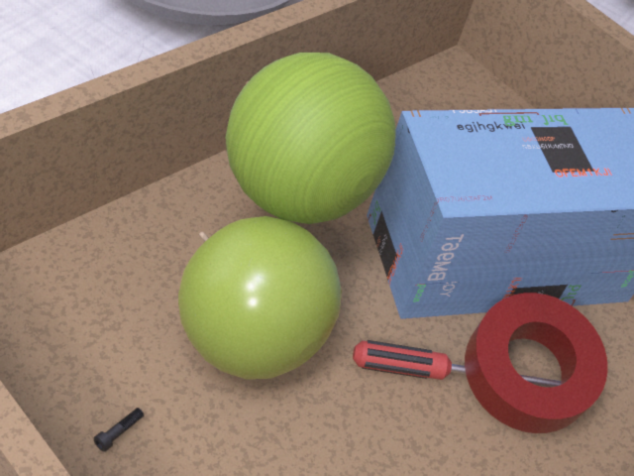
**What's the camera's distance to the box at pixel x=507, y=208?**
44.1 cm

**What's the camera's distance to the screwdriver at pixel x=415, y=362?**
45.8 cm

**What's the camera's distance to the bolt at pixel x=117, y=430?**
41.4 cm

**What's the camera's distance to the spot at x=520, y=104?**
61.2 cm

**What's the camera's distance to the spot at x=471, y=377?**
45.8 cm

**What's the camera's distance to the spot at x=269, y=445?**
42.9 cm

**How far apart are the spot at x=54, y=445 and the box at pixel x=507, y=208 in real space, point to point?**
21.6 cm

